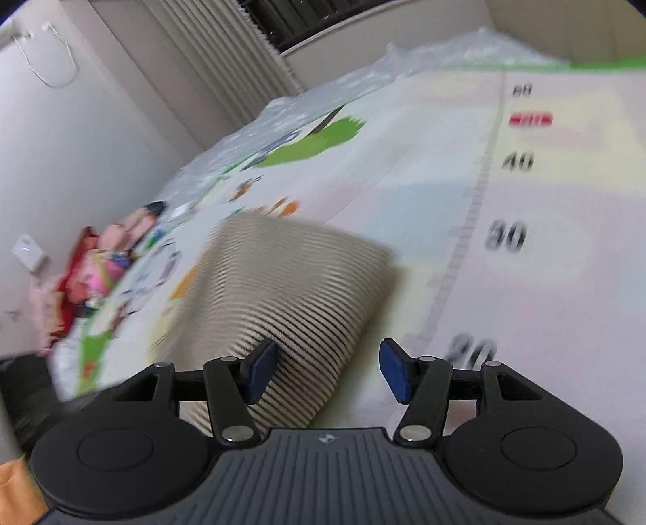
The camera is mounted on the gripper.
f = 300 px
| the printed ruler numbers @ [507, 236] distance from lens | 0.186 m |
| 3D dist the printed ruler numbers @ [507, 236] to the spot at [123, 446] | 0.231 m |
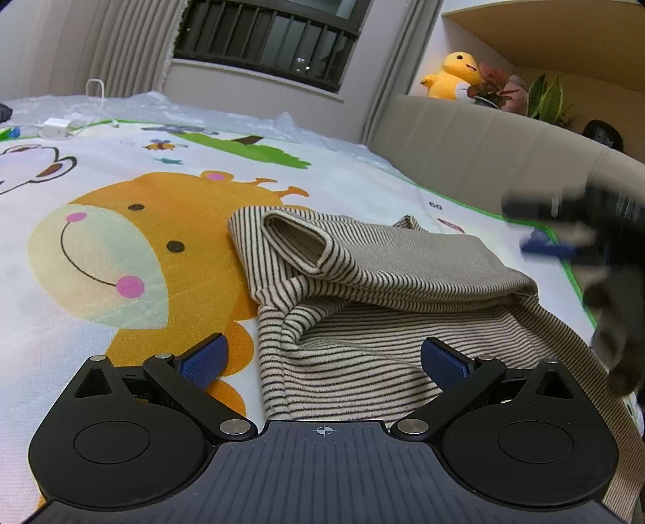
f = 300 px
| the striped sweater @ [375, 290] distance from lens | 0.159 m |
| 3D dist the spot at [499, 120] to the cartoon mat @ [101, 250] | 0.872 m |
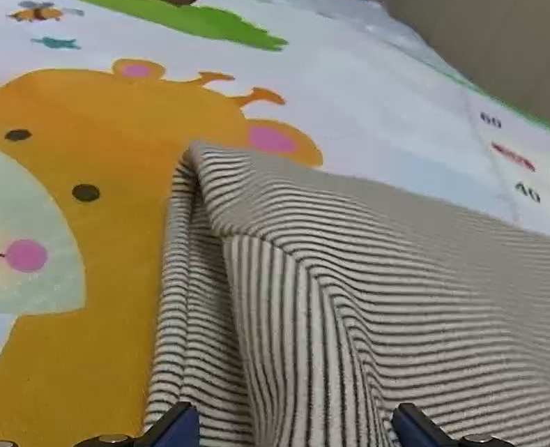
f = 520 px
| the striped garment @ [394, 301] distance from lens | 0.156 m |
| 3D dist the striped garment @ [394, 301] to the spot at [187, 269] | 0.079 m |
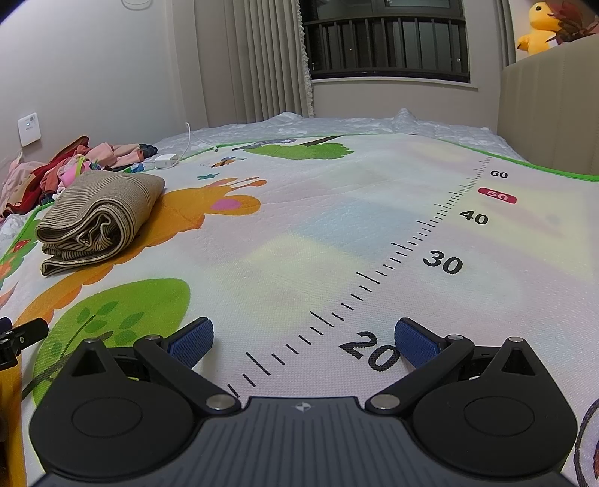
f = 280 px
| the spot at [139, 210] distance from lens | 0.274 m |
| 3D dist the printed ruler scale @ [419, 243] to the white charger @ [167, 160] | 0.669 m |
